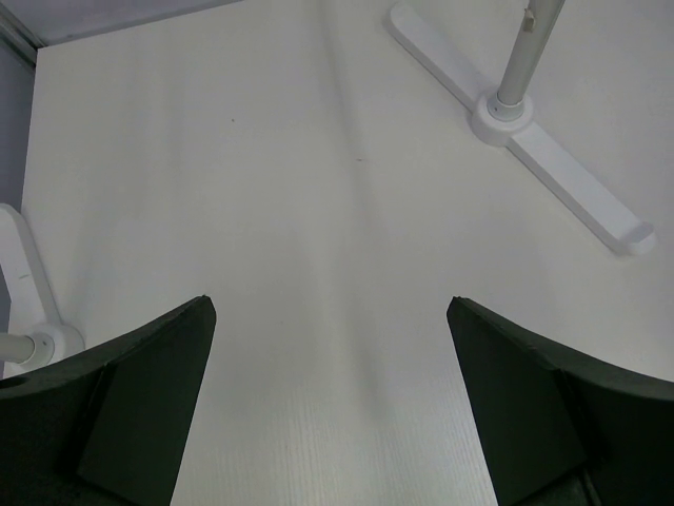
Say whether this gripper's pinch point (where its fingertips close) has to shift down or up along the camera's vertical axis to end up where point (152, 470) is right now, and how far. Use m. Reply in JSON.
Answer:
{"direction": "down", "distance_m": 0.033}

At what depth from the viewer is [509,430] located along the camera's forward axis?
10.2 cm

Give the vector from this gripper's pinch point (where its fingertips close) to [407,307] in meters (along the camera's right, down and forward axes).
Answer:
(0.066, 0.028, 0.236)

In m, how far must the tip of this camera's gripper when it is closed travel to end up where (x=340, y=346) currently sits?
0.240

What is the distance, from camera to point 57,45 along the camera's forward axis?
552mm

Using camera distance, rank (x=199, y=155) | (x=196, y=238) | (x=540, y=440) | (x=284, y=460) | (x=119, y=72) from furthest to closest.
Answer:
(x=119, y=72)
(x=199, y=155)
(x=196, y=238)
(x=284, y=460)
(x=540, y=440)

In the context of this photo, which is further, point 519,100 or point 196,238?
point 196,238

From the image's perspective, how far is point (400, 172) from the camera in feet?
1.412

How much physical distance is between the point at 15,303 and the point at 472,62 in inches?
21.87

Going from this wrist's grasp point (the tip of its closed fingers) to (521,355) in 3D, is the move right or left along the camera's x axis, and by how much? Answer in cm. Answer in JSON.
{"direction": "right", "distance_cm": 4.4}

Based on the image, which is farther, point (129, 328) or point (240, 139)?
point (240, 139)

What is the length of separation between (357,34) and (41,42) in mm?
448

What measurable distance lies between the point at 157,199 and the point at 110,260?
8.3cm

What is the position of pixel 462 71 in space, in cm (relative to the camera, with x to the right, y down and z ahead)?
(13.4, -20.0, 43.9)

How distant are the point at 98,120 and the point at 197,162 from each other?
15.5cm

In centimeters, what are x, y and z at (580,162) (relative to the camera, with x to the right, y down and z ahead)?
(24.4, -9.5, 41.0)

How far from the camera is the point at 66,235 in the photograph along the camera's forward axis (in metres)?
0.455

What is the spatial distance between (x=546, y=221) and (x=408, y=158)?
5.92 inches

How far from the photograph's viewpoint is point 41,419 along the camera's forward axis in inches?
2.47

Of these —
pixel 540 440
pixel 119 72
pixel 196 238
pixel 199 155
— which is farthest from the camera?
pixel 119 72

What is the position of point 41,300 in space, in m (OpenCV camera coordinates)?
(-0.304, 0.045, 0.416)

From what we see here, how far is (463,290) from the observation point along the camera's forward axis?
0.384 meters

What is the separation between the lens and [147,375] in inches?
3.82

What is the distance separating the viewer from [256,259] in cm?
41.8

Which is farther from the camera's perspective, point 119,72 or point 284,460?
point 119,72

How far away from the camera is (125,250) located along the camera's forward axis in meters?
0.440

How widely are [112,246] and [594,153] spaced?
0.515 m
